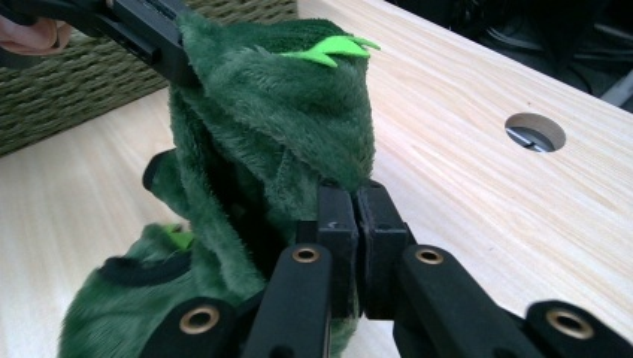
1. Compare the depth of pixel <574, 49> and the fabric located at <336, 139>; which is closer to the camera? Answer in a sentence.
Of pixel <574, 49> and the fabric located at <336, 139>, nearest the camera position is the fabric located at <336, 139>.
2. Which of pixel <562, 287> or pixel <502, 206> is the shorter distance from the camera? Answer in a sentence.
Weighing pixel <562, 287> against pixel <502, 206> for camera distance, the nearer is pixel <562, 287>.
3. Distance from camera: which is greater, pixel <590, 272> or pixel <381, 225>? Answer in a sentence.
Of pixel <590, 272> and pixel <381, 225>, the camera is farther from pixel <590, 272>.
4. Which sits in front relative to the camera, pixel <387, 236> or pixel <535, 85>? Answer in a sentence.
When pixel <387, 236> and pixel <535, 85> are compared by distance to the camera, the closer is pixel <387, 236>.
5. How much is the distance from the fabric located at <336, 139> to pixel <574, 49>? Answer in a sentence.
Pixel <574, 49> lies at a distance from the fabric located at <336, 139> of about 1673 millimeters.
